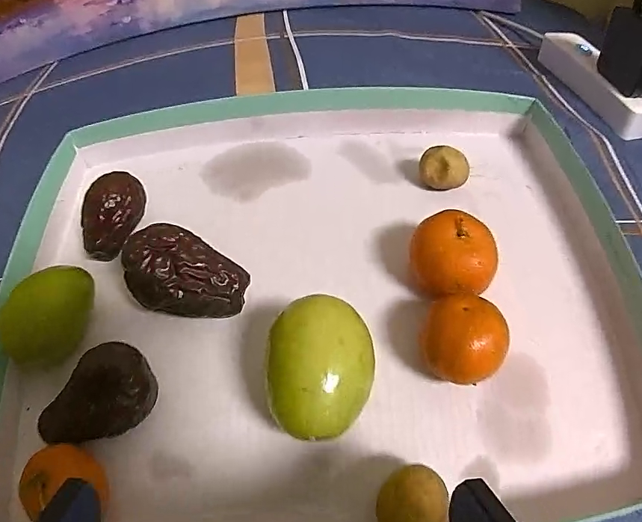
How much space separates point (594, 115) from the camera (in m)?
0.31

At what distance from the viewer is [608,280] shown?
197 millimetres

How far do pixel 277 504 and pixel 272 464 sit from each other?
16 millimetres

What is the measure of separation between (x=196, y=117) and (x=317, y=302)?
0.514ft

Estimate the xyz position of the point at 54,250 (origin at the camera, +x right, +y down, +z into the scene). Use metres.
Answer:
(-0.143, -0.011, 0.221)

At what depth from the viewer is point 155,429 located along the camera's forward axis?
0.16 m

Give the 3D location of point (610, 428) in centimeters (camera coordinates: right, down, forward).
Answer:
(12.9, 6.4, 16.1)

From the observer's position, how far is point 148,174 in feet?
0.84

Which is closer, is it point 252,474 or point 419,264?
point 252,474

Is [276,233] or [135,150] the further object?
[135,150]

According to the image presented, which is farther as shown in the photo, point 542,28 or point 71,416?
point 542,28

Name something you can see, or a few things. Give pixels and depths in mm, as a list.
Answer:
- power strip [599, 83]: 298 mm

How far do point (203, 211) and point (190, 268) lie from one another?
0.06 meters

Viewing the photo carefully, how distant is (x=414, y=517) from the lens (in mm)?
126

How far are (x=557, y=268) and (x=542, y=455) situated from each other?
3.80 inches

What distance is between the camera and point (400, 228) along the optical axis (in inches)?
8.86

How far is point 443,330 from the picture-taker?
6.36 inches

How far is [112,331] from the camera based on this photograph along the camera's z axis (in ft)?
0.63
